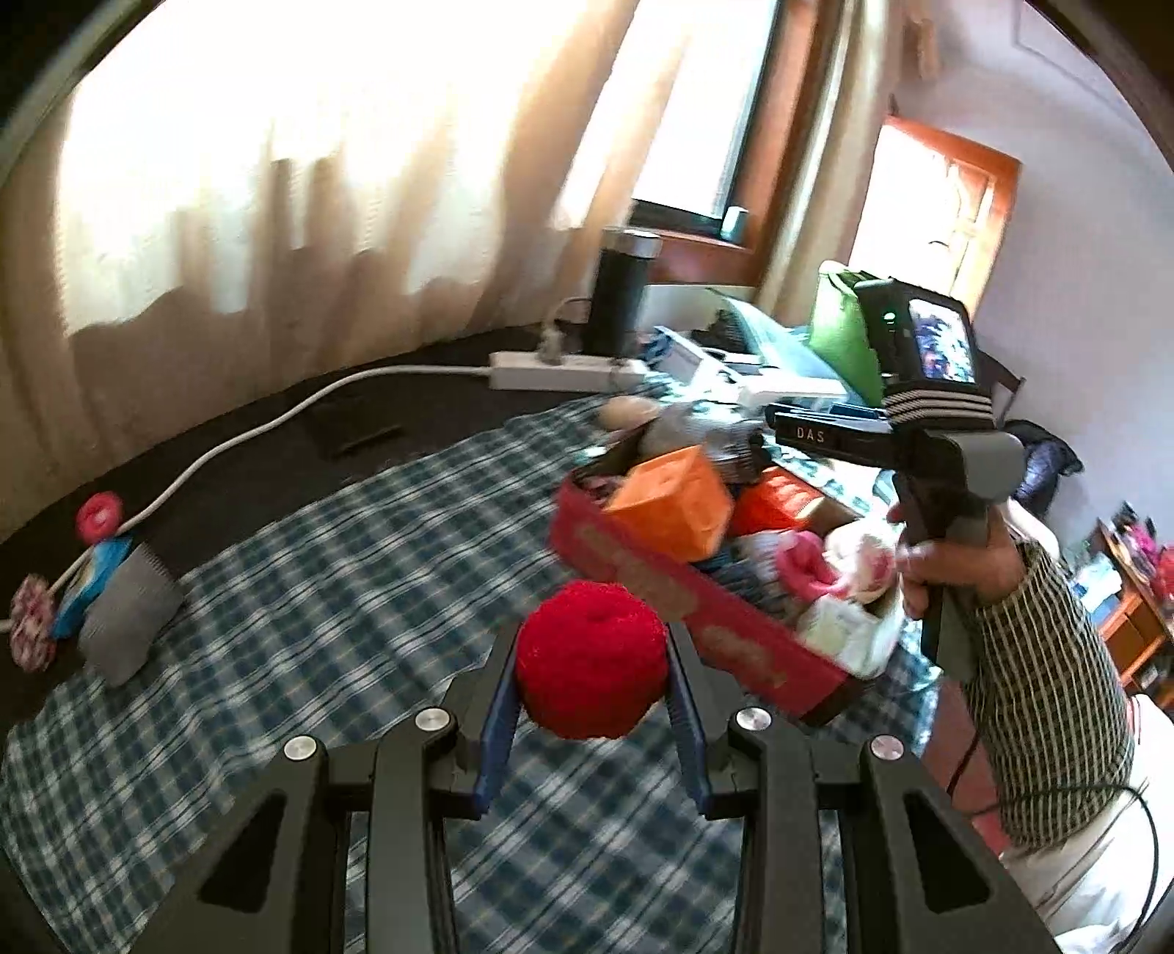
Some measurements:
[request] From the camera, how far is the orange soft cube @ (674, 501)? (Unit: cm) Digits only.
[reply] 26.0
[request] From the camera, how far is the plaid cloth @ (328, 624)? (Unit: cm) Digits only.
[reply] 23.9
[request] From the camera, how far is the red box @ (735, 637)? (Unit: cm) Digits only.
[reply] 25.0
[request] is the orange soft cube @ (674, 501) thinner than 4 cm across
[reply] no
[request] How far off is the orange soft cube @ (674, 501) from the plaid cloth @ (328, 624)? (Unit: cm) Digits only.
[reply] 22.4
